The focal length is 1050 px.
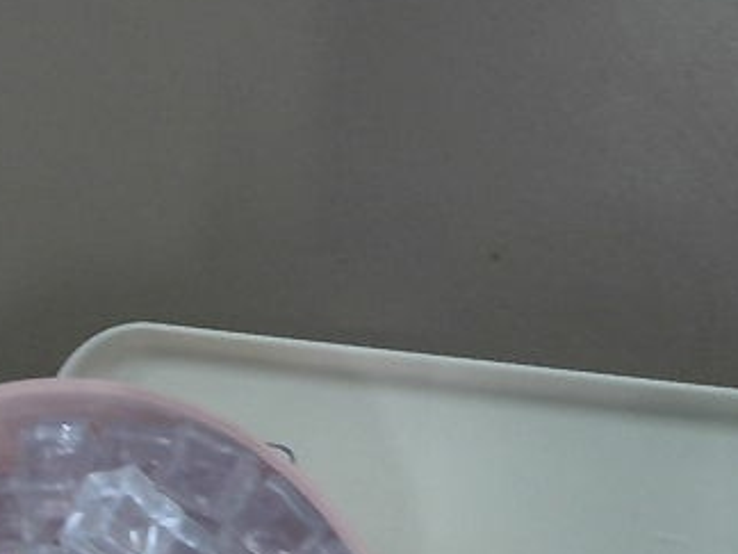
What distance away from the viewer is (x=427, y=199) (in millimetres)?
378

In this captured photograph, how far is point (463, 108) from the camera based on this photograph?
1.256 ft

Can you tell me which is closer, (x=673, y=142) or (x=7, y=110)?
(x=673, y=142)

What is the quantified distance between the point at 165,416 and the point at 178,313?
3.78 inches

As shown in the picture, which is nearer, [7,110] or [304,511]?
[304,511]

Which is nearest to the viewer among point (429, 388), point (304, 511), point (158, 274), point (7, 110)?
point (304, 511)

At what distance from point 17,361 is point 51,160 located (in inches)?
3.09

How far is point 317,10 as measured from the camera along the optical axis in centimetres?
40.2

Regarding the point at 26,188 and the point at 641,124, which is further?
the point at 26,188

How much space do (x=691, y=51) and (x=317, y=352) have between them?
16.8cm

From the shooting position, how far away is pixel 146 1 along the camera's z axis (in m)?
0.416

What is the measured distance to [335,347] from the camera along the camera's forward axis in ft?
1.202

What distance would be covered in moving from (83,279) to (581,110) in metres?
0.193

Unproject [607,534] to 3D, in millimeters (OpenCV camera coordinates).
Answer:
(77, 83, 339)

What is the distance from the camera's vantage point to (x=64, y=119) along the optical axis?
41.1cm

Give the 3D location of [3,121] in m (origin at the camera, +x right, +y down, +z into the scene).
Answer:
(-0.143, -0.061, 0.416)

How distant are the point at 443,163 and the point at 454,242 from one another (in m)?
0.030

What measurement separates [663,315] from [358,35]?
152 mm

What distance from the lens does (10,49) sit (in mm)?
422

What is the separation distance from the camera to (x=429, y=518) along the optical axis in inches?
13.79

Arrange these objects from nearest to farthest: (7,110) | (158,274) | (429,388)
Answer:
(429,388), (158,274), (7,110)

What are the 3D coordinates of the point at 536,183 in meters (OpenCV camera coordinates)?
(0.059, -0.033, 0.372)

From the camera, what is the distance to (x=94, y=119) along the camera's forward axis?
409 mm
